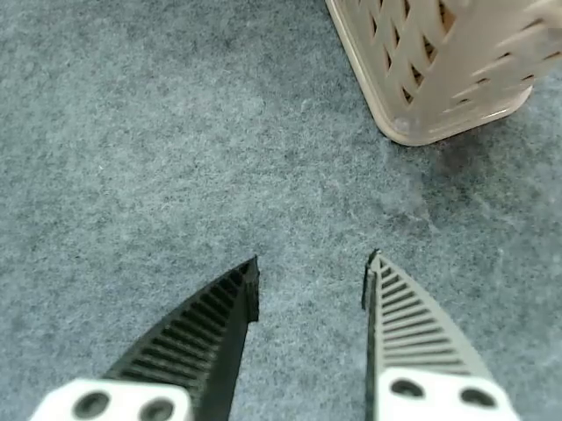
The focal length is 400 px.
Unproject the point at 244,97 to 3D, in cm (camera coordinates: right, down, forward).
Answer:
(-1.7, -5.3, 18.7)

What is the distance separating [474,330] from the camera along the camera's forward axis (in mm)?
160

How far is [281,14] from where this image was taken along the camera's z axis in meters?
0.19

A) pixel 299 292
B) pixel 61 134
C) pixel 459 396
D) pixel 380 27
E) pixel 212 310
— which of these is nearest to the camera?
pixel 459 396

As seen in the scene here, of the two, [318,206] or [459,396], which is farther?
[318,206]

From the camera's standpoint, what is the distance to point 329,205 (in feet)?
0.57

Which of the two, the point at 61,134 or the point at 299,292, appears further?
the point at 61,134

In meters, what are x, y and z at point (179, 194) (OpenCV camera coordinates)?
(-0.046, -0.007, 0.181)

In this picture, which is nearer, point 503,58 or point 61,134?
point 503,58

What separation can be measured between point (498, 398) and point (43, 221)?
0.622 feet

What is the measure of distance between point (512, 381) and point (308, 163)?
12.0 cm

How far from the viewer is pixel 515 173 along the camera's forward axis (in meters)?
0.17

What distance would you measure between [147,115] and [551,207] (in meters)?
0.18

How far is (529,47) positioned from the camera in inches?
4.36

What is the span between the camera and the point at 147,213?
0.593 ft

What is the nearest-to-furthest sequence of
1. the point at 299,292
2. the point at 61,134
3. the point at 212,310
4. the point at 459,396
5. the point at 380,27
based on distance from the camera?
1. the point at 459,396
2. the point at 212,310
3. the point at 380,27
4. the point at 299,292
5. the point at 61,134

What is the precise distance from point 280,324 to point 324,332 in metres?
0.02

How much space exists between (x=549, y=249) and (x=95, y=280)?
19.4 cm

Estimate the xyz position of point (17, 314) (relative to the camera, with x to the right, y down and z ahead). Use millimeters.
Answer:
(-118, 47, 178)

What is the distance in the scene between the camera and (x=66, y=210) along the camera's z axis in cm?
18.4

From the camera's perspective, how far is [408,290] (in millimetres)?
104

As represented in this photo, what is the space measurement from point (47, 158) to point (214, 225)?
0.09m

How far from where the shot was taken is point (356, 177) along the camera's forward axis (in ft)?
0.58
